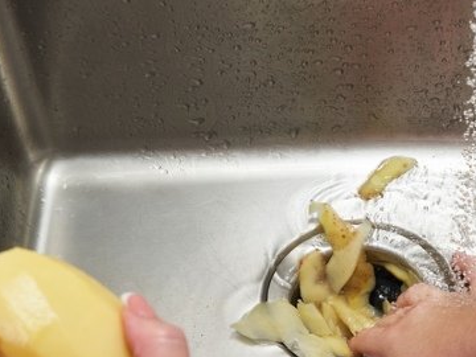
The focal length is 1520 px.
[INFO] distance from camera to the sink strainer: 92.6 centimetres.
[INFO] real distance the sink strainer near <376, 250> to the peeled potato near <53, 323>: 34.5 centimetres.
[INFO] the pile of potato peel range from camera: 90.2 centimetres.
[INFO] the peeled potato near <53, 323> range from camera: 60.8 centimetres.
